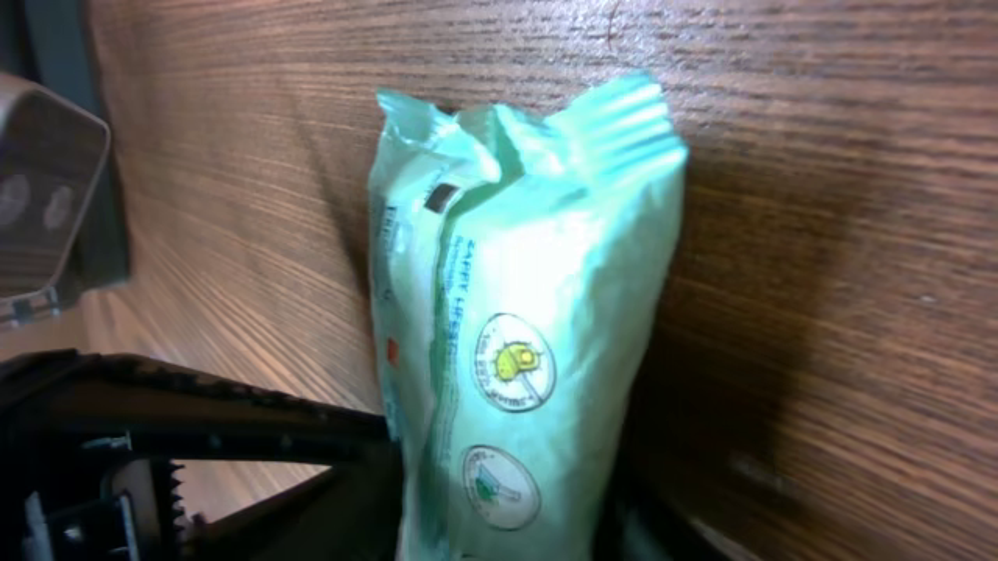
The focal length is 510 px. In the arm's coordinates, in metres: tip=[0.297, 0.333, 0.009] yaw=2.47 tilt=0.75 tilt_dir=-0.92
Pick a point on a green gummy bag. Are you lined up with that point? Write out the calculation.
Green gummy bag: pixel (527, 203)
Spot straight below the gripper: (493, 464)
Error right in the picture ≈ 0.010 m
Error up in the picture ≈ 0.050 m
Picture right, in the arm's axes = (cos(yaw), sin(yaw)) = (cos(2.47), sin(2.47)) = (-0.783, 0.622)
Picture up, in the arm's axes = (-sin(yaw), cos(yaw)) = (-0.622, -0.783)
Move = error right × picture right + error up × picture up = 0.010 × (-0.783, 0.622) + 0.050 × (-0.622, -0.783) = (-0.039, -0.033) m
New position = tip + move = (0.297, 0.333) + (-0.039, -0.033) = (0.258, 0.300) m
Length of the move = √((-0.039)² + (-0.033)²) = 0.051 m
Lined up (within 0.02 m)? 0.051 ≥ 0.02, so no
